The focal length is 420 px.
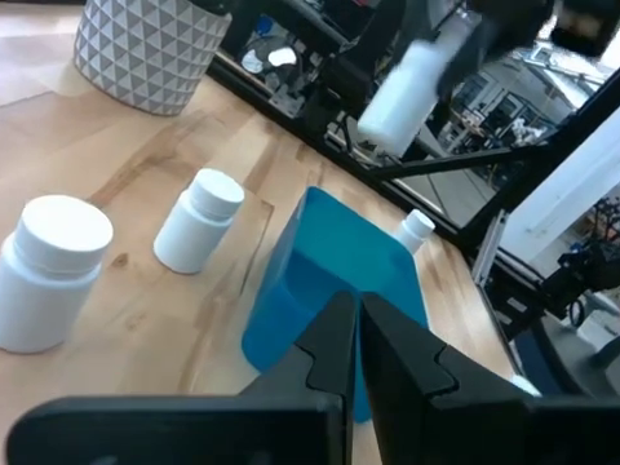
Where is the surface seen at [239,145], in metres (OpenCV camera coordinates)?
(-0.096, -0.119, 0.575)

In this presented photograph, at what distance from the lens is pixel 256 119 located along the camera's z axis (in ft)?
2.279

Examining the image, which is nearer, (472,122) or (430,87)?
(430,87)

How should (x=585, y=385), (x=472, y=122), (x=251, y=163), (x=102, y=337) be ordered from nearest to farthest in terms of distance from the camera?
(x=102, y=337) < (x=251, y=163) < (x=585, y=385) < (x=472, y=122)

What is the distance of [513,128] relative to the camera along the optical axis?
4.102m

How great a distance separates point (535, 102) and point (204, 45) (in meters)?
4.312

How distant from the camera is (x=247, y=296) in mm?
343

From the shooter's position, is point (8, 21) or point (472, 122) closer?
point (8, 21)

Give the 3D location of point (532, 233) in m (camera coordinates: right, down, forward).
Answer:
(1.955, 0.007, 3.607)

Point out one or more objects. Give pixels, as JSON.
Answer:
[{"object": "basket", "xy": [336, 291]}]

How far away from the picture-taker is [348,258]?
44.5cm

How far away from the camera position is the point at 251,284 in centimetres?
35.8

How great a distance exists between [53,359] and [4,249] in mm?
65

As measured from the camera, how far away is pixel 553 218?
11.557 feet

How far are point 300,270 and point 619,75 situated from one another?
60.6cm

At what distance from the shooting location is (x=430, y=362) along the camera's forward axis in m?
0.067

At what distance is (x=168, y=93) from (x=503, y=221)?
0.636 m

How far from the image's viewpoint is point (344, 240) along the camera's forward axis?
441 mm
